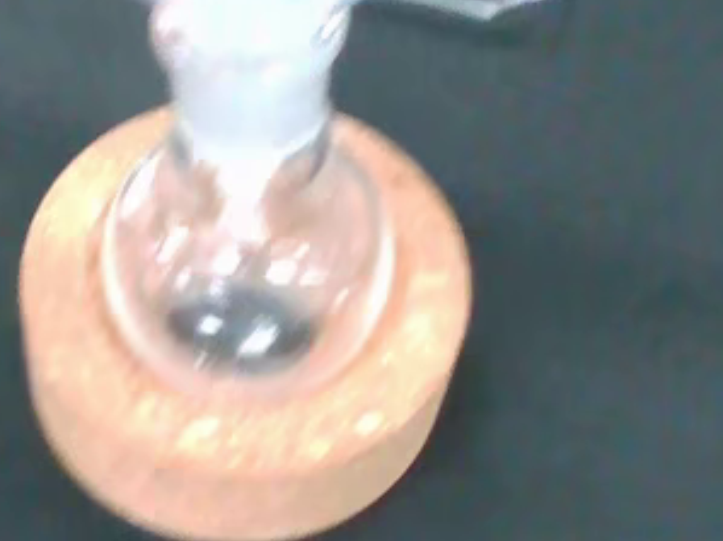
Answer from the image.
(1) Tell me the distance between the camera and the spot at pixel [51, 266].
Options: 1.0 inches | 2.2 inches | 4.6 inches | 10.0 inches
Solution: 10.0 inches
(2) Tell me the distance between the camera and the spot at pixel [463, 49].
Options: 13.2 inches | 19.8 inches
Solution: 13.2 inches
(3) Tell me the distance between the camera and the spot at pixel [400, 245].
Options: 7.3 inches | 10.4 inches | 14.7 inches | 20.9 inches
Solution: 10.4 inches
